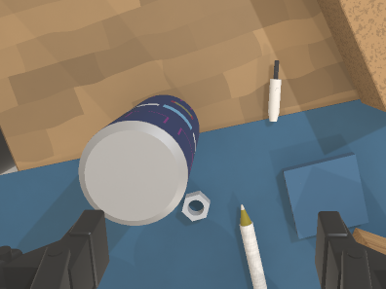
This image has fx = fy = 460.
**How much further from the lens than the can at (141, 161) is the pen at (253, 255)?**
~138 mm.

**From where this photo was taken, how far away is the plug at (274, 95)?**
~338 mm.

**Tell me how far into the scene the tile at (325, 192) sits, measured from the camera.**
~351 mm.

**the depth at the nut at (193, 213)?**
~363 mm.

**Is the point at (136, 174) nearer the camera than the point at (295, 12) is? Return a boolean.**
True

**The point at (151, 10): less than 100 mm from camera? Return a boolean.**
False

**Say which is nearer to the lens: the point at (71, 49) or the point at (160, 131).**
The point at (160, 131).

